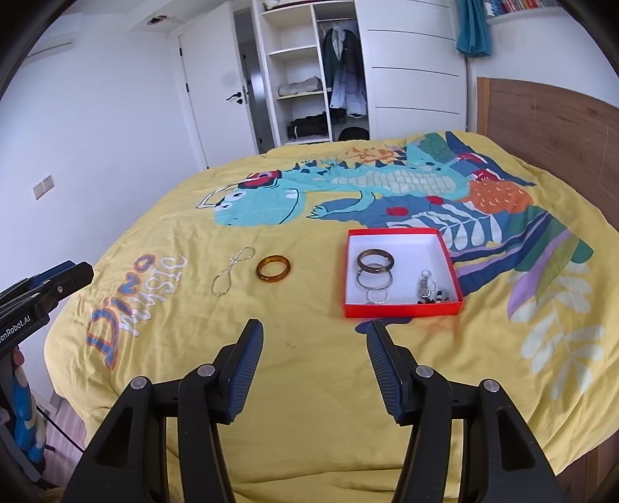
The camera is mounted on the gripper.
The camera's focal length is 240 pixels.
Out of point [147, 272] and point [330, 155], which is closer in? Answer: Point [147, 272].
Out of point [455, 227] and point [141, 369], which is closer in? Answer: Point [141, 369].
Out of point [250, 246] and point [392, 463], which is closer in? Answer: Point [392, 463].
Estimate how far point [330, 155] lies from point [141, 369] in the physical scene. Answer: 112.0 centimeters.
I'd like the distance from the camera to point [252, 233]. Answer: 63.7 centimeters.
